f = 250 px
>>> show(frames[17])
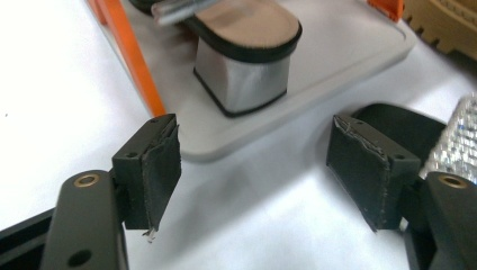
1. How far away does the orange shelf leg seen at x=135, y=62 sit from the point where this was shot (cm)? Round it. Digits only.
13
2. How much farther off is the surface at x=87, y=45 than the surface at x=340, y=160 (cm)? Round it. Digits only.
9
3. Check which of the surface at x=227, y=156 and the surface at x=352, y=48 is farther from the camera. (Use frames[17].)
surface at x=352, y=48
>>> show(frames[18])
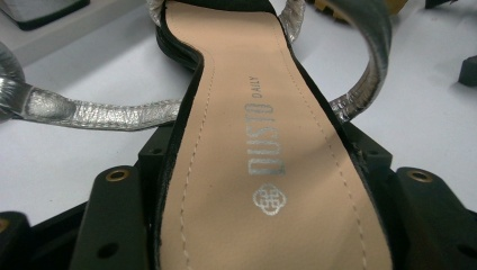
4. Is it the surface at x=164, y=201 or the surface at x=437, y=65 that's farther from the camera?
surface at x=437, y=65
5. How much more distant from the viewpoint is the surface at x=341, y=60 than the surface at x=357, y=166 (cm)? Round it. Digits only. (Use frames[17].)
11
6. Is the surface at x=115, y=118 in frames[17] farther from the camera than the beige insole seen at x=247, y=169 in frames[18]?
Yes
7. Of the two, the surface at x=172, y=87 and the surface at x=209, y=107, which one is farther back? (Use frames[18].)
surface at x=172, y=87
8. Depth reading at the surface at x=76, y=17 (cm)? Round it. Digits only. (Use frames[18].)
17
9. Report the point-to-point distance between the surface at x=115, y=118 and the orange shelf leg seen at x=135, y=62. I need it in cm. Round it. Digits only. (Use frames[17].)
5
